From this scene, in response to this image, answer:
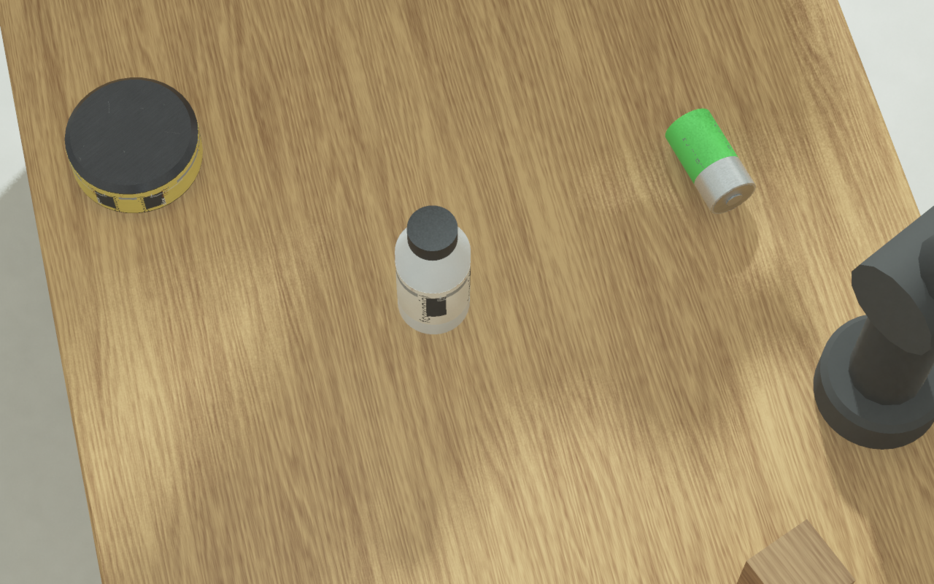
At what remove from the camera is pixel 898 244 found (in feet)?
3.650

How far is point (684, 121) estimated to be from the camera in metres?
1.325

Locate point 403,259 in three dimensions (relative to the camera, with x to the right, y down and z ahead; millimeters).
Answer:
(-38, -19, 1230)

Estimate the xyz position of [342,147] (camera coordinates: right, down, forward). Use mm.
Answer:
(-81, -95, 1351)

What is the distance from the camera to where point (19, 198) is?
2062 mm

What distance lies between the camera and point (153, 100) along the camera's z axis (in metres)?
1.325

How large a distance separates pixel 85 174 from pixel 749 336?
0.430m

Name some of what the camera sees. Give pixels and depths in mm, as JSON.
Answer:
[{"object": "bottle", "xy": [433, 271], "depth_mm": 1224}]

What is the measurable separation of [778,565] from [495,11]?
1.427ft

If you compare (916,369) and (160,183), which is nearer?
(916,369)

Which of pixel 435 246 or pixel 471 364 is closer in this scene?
pixel 435 246

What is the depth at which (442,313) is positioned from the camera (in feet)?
4.160

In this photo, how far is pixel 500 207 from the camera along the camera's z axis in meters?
1.333

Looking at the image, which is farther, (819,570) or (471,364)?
(471,364)

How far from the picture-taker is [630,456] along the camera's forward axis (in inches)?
49.68

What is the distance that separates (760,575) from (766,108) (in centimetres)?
33.8

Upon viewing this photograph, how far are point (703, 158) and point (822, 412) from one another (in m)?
0.179

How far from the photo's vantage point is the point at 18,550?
6.261ft
